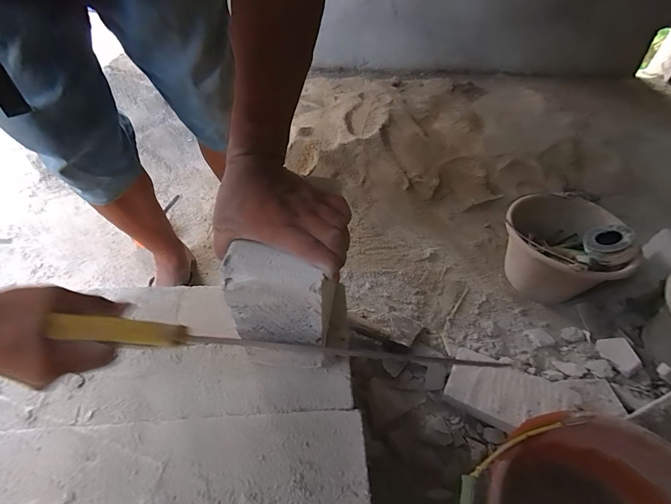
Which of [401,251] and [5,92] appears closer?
[5,92]

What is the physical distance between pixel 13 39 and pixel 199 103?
201mm

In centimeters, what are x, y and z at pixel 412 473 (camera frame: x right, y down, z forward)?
(12.2, 34.8, 54.1)

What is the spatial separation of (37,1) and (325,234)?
40.3 centimetres

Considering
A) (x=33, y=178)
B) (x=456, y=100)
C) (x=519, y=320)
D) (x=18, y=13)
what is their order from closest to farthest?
1. (x=18, y=13)
2. (x=519, y=320)
3. (x=33, y=178)
4. (x=456, y=100)

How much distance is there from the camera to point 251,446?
39.9 centimetres

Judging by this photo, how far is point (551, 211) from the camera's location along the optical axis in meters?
0.834

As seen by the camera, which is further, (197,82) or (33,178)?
(33,178)

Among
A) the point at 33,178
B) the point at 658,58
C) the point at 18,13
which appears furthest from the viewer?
the point at 658,58

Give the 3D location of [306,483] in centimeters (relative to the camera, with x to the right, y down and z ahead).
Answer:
(-3.1, 25.3, 37.6)

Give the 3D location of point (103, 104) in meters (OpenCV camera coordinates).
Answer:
(-0.319, -0.202, 0.471)

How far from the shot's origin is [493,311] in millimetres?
776

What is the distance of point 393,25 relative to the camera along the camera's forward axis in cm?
150.1

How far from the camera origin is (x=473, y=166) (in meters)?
1.066

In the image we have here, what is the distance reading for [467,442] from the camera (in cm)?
57.9

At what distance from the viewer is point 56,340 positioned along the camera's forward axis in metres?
0.276

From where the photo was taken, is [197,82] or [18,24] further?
[197,82]

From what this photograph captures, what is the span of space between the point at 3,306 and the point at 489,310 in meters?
0.800

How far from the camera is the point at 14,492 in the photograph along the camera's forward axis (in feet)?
1.196

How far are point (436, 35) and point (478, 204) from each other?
103.6cm

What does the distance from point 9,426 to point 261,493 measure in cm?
31.4

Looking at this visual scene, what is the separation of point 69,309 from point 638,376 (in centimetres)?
87.4

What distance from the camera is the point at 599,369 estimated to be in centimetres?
64.4
